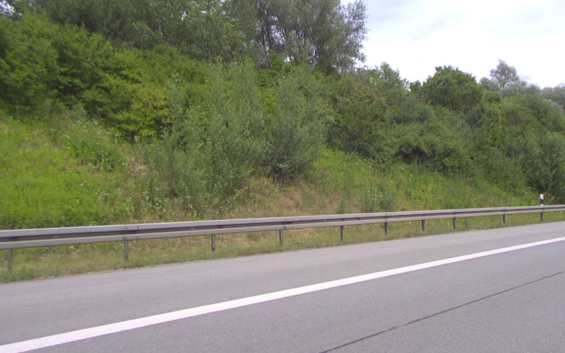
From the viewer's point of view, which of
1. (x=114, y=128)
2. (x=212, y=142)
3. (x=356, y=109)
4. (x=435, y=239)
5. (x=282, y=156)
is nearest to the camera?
(x=435, y=239)

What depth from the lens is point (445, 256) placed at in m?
8.99

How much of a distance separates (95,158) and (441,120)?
2134cm

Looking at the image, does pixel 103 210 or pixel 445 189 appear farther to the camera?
pixel 445 189

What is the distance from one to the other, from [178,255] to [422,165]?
2004cm

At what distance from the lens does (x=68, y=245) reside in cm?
907

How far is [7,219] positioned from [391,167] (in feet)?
61.9

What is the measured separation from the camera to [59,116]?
15670 millimetres

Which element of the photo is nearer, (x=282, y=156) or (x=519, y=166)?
(x=282, y=156)

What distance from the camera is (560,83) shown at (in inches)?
2355

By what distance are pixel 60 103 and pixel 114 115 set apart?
6.71ft

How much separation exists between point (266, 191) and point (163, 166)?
161 inches

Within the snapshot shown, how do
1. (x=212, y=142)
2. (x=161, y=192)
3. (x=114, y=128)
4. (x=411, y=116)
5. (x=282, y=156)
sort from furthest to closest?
1. (x=411, y=116)
2. (x=282, y=156)
3. (x=114, y=128)
4. (x=212, y=142)
5. (x=161, y=192)

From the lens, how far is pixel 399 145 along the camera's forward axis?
25.3m

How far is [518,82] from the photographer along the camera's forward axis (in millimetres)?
46321

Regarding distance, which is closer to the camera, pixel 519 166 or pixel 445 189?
pixel 445 189

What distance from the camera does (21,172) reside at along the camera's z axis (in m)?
12.7

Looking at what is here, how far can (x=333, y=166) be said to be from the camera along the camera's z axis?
847 inches

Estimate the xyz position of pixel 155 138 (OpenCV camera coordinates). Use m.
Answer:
(-4.98, -1.41, 16.97)

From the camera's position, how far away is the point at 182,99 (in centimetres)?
1752

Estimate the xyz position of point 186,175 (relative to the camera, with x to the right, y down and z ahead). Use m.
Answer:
(-3.18, -0.02, 14.37)

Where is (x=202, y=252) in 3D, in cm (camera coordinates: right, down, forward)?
(-176, 162, 952)

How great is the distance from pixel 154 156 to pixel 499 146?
25637 mm
